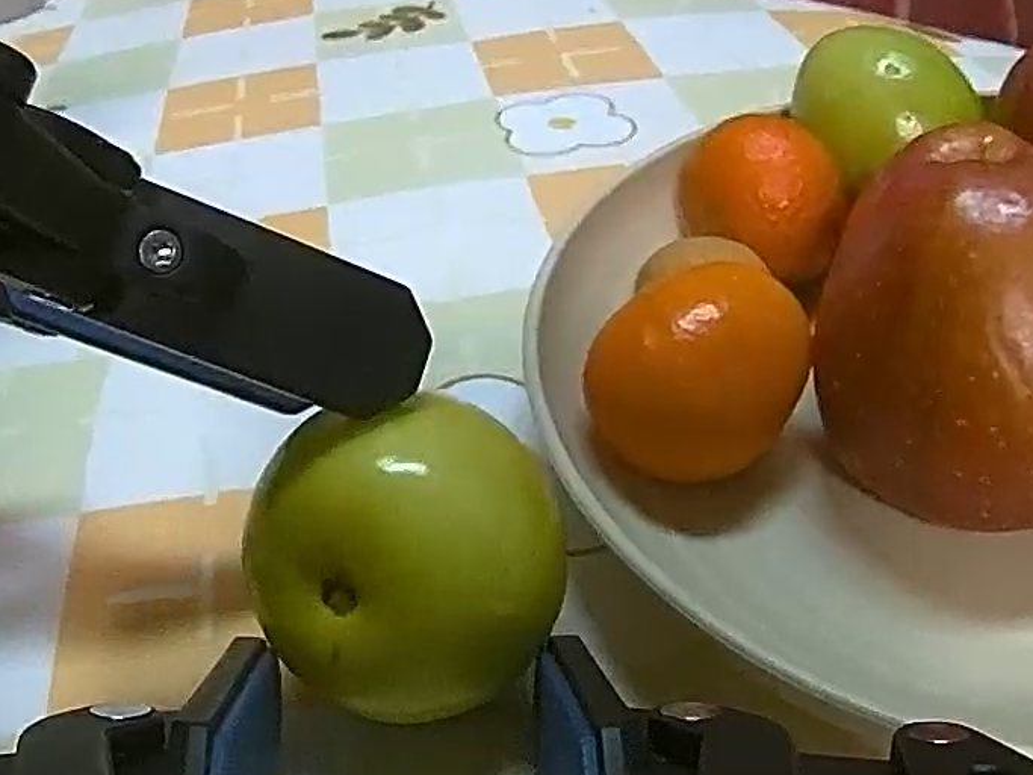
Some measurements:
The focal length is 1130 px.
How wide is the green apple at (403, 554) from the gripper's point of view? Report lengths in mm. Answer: 40 mm or so.
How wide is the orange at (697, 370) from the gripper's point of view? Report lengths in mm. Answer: 34 mm or so.
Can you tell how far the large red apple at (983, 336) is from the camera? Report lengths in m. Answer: Around 0.146 m.
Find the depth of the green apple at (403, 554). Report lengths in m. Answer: Close to 0.130 m.
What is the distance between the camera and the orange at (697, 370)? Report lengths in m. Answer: The orange at (697, 370) sits about 0.179 m away.
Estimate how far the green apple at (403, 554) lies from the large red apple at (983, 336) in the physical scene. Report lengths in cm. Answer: It comes to 8.8 cm.
